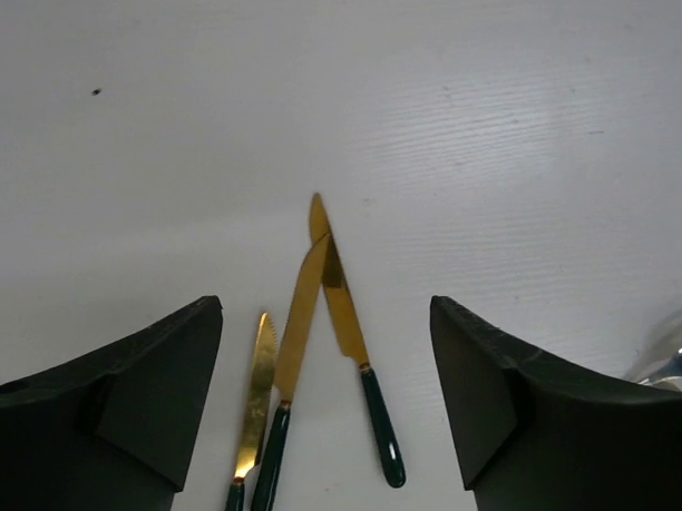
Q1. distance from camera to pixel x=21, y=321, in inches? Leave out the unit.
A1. 10.7

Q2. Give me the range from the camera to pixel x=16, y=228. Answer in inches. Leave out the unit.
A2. 10.5

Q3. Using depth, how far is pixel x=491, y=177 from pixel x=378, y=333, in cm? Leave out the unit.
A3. 12.1

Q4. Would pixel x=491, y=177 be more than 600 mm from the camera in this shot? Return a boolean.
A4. false

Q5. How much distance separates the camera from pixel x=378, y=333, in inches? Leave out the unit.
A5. 11.0

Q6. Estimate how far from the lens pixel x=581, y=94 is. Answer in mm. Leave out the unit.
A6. 268

